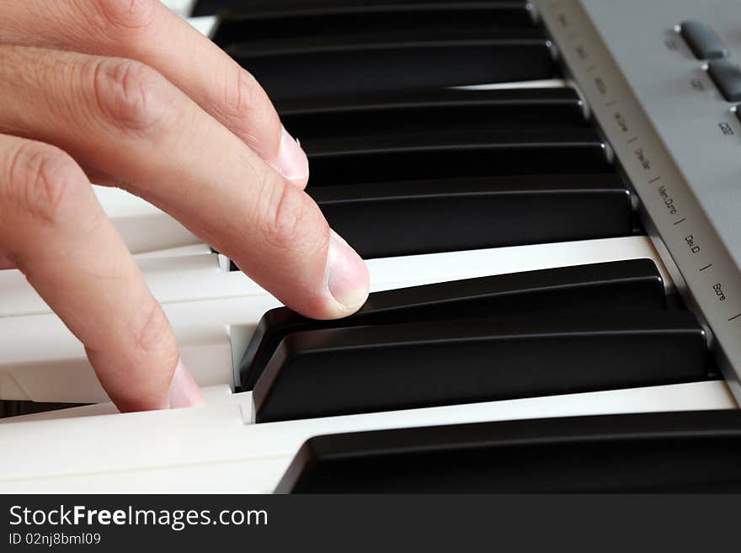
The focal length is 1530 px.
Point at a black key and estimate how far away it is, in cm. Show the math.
Position in the image: (476, 361)
Opposite edges: (257, 385), (705, 344)
Apparent size = √((705 − 257)² + (385 − 344)²) = 450 px
Actual size ≈ 8.2 cm
Depth = focal length × actual size ÷ apparent size = 1530 × 8.2 ÷ 450 = 27.9 cm
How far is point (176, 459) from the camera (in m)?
0.264
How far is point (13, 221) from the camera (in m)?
0.264
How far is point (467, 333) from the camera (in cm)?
28.0
